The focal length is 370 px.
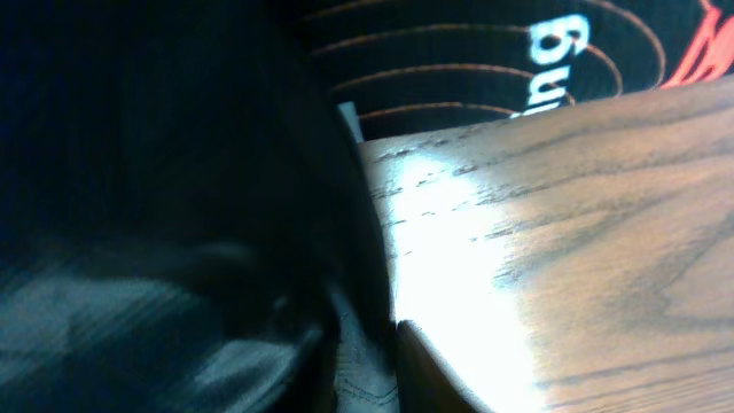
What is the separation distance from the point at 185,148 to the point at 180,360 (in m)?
0.061

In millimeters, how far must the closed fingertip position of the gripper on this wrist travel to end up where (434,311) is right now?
22

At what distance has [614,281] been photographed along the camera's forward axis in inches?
4.23

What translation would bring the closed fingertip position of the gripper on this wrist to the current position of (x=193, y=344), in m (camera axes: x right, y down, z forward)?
(-0.045, 0.002, 0.001)

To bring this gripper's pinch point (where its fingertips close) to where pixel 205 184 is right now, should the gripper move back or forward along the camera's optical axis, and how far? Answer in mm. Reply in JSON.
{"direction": "back", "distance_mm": 20}

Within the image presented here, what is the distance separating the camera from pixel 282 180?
77mm

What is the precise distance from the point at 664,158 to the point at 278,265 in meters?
0.095

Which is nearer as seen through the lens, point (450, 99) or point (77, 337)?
point (450, 99)

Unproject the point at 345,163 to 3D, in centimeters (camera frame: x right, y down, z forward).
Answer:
(-0.5, -0.9, 7.6)

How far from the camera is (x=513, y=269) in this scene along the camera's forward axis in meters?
0.100

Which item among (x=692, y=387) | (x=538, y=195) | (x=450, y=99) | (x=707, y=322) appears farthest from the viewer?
(x=692, y=387)

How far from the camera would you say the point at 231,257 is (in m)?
0.085

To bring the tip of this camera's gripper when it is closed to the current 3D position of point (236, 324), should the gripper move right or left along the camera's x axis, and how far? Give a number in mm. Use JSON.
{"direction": "left", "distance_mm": 33}

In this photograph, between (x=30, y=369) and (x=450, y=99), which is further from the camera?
(x=30, y=369)

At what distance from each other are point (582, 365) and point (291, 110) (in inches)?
4.99

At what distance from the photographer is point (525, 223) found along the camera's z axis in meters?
0.093

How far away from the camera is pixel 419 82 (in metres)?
0.067

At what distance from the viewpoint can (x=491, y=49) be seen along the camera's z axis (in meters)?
0.064

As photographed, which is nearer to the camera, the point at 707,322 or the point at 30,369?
the point at 30,369

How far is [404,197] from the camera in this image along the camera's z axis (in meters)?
0.085

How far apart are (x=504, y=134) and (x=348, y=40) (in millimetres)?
39

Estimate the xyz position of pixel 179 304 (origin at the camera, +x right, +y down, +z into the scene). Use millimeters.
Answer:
(-46, 23, 90)

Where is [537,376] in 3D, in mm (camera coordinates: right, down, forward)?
(58, 58, 127)

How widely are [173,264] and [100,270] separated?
1.6 cm

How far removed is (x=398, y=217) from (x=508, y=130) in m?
0.031

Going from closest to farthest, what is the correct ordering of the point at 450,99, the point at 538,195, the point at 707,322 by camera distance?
the point at 450,99 < the point at 538,195 < the point at 707,322

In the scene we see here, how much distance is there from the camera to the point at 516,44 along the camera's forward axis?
2.51 inches
